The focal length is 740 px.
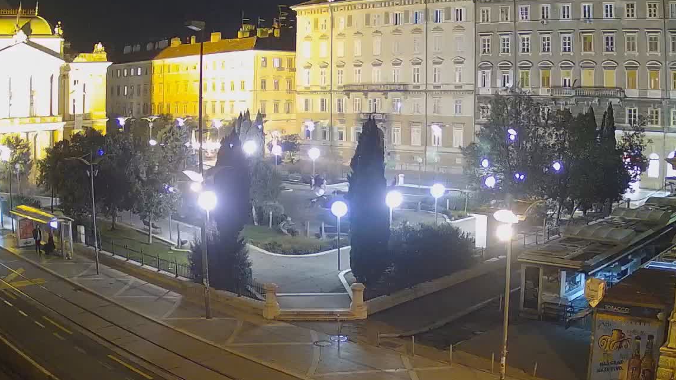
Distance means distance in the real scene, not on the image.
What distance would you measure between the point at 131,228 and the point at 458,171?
30.2 m

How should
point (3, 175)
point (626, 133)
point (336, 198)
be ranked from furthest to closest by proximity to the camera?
point (3, 175) → point (626, 133) → point (336, 198)

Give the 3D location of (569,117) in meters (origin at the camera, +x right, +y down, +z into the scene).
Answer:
(14.51, -4.52, 44.90)

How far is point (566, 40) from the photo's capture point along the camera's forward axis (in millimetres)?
60261

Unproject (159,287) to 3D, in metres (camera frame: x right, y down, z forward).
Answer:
(-7.21, 3.98, 31.42)

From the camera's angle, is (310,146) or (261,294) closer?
(261,294)

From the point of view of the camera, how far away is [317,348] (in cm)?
2321

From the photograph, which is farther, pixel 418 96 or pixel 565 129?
pixel 418 96

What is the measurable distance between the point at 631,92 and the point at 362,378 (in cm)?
4520

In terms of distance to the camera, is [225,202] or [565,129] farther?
[565,129]

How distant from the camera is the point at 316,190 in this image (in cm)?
5768

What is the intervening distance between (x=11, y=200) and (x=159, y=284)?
2245 centimetres

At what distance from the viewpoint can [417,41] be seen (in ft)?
225

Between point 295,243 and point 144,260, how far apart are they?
293 inches

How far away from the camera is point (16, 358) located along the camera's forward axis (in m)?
21.5

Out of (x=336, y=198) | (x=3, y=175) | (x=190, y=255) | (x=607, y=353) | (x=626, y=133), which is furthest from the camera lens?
(x=3, y=175)

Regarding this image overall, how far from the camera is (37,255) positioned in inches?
1556

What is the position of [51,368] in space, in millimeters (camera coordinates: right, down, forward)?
(-8101, 5079, 22285)

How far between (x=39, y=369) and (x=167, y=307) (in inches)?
341

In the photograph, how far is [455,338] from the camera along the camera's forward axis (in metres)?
24.1

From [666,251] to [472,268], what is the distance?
9248 millimetres

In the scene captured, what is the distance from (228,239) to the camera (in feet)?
99.1

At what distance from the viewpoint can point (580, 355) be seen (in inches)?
867
